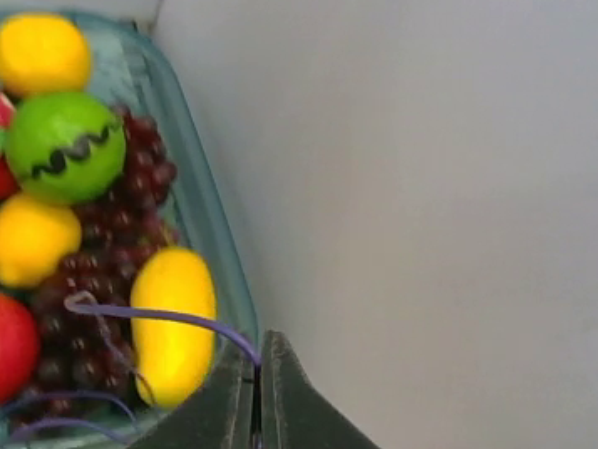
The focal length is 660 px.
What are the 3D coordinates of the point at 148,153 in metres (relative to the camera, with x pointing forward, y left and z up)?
(0.524, 0.121, 0.056)

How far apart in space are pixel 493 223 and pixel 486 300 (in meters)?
0.042

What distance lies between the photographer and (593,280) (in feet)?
0.986

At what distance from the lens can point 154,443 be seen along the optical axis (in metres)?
0.081

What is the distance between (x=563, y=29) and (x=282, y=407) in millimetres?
268

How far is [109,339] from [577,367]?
0.283m

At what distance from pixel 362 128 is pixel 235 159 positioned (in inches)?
7.18

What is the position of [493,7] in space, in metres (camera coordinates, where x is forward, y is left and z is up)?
(0.337, -0.096, 0.107)

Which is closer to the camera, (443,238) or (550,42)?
(550,42)

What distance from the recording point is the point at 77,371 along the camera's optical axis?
419 millimetres

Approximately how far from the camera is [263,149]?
1.772 ft

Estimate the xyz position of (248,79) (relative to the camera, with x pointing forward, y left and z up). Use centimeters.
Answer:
(55.2, 4.2, 12.0)

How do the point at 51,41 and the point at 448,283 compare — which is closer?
the point at 448,283

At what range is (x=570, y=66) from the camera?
0.303 metres

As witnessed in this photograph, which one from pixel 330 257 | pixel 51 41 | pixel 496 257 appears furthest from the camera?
pixel 51 41

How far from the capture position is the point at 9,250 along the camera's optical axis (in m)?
0.459

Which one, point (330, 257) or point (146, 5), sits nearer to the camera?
point (330, 257)

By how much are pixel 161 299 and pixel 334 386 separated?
142 millimetres

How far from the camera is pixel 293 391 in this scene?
103 millimetres

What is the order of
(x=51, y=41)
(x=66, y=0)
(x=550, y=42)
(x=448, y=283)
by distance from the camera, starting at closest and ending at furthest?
1. (x=550, y=42)
2. (x=448, y=283)
3. (x=51, y=41)
4. (x=66, y=0)

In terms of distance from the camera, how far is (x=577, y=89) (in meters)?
0.301

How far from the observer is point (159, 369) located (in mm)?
434

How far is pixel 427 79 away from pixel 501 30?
0.177ft
